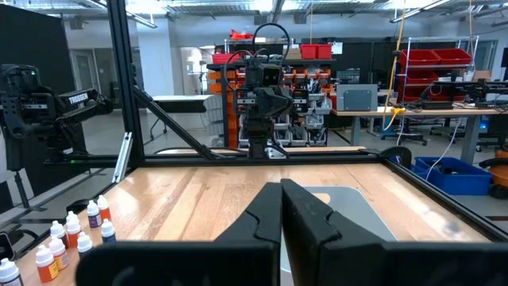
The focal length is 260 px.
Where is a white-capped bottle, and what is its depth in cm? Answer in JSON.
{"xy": [92, 209], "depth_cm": 45.2}
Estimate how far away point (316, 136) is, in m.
2.35
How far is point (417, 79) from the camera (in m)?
3.84
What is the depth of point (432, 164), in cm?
254.4
